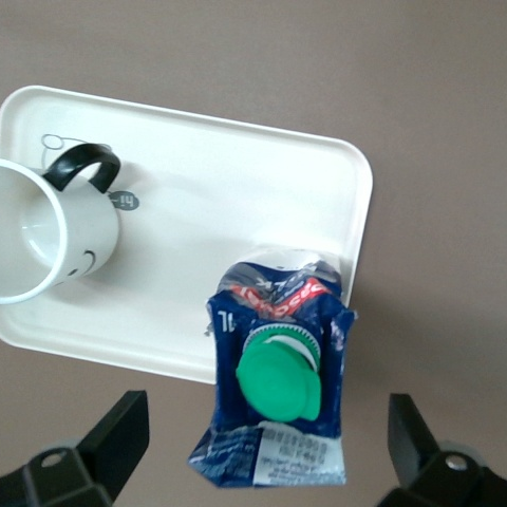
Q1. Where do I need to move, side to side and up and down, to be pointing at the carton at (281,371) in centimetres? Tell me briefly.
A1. Correction is 0.4 cm to the right and 1.6 cm up.

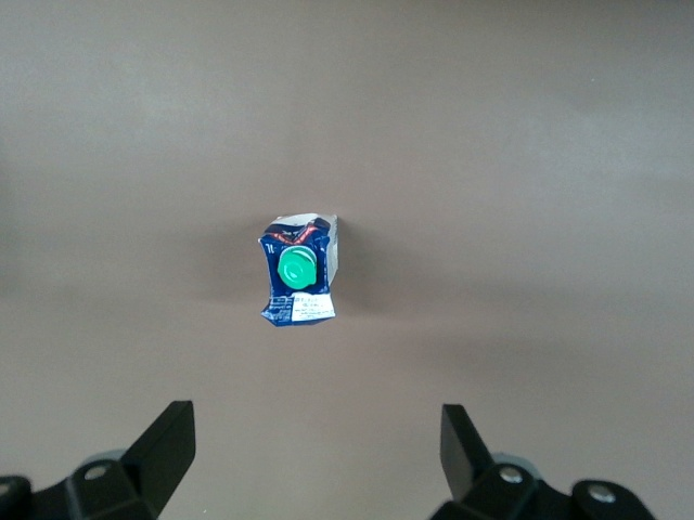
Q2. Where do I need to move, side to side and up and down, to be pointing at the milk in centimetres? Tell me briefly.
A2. Correction is 2.8 cm to the left and 3.1 cm up.

